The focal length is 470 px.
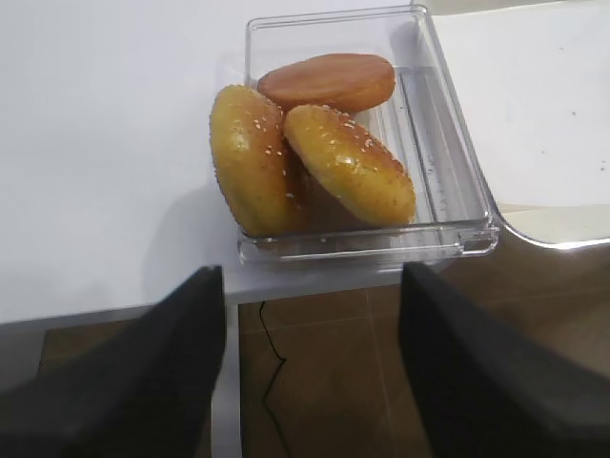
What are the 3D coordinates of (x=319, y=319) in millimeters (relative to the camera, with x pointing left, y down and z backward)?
(-31, 253, -1059)

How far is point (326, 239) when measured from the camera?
240mm

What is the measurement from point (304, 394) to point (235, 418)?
0.146 meters

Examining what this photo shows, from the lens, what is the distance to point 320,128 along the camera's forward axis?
8.98 inches

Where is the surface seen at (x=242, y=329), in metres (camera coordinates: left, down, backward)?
(0.145, 0.278, -1.065)

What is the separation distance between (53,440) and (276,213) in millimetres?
183

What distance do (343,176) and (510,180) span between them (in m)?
0.148

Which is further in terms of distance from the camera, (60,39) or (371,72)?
(60,39)

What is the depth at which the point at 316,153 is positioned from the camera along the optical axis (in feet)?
0.726

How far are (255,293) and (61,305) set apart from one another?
117mm

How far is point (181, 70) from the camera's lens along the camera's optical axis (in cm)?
39.0

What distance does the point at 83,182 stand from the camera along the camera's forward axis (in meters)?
0.329

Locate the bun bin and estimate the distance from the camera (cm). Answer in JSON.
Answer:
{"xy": [457, 180], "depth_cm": 28.2}

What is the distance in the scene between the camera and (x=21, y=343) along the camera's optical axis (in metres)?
1.039

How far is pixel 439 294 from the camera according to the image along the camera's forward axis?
3.91 inches

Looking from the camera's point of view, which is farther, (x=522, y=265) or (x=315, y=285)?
(x=522, y=265)

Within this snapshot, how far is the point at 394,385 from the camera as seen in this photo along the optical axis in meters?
0.969
